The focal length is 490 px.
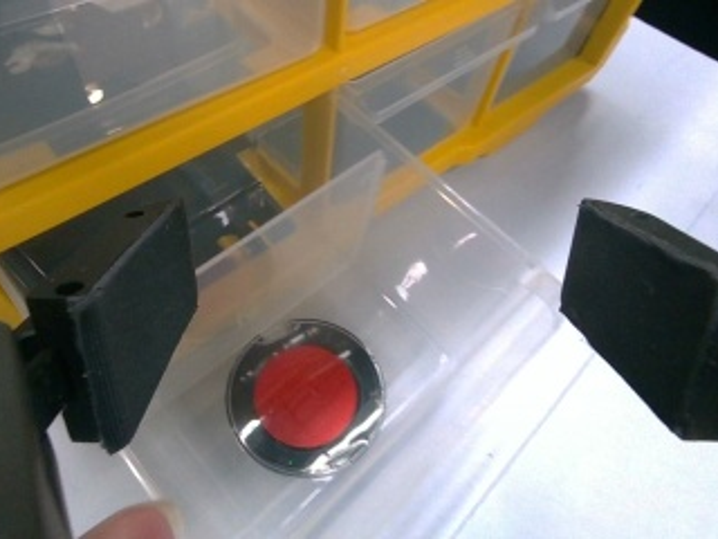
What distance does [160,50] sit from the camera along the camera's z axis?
126 millimetres

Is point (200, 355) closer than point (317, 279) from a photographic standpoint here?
Yes

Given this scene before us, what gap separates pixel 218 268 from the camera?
0.473 feet

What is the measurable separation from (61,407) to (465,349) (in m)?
0.200

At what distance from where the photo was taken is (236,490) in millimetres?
199

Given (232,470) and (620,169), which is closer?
(232,470)

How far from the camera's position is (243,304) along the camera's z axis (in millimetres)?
187

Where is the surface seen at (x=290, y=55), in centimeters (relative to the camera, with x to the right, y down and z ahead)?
(-2.2, -7.0, 15.7)

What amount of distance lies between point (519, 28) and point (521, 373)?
0.176 m

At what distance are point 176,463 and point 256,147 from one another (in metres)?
0.160

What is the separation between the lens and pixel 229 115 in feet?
0.485

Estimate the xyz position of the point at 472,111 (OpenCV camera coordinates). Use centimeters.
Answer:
(6.5, -9.1, 28.0)

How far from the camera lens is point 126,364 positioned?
3.03 inches

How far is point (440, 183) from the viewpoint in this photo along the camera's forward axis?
16.0 cm

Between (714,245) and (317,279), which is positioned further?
(714,245)

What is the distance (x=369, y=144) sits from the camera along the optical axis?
0.584ft

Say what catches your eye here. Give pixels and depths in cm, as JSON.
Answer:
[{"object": "cabinet", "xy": [97, 169], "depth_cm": 12.9}, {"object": "drawer", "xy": [499, 326], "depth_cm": 25.3}]

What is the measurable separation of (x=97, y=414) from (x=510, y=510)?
0.188 m
